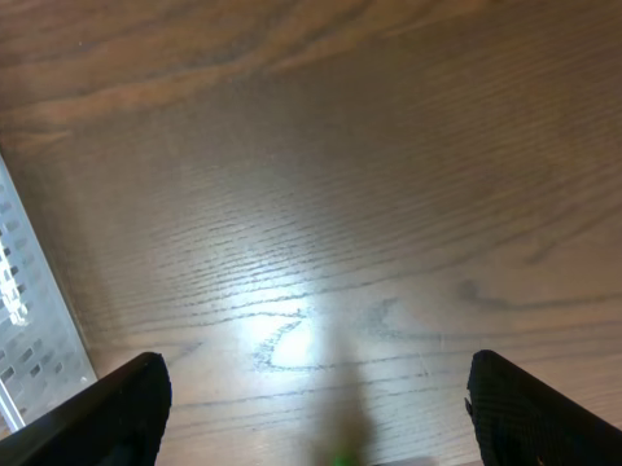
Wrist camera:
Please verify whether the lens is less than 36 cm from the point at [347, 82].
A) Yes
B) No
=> A
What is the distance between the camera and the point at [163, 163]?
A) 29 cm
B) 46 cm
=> A
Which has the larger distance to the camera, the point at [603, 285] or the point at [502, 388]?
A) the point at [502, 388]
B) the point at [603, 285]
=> B
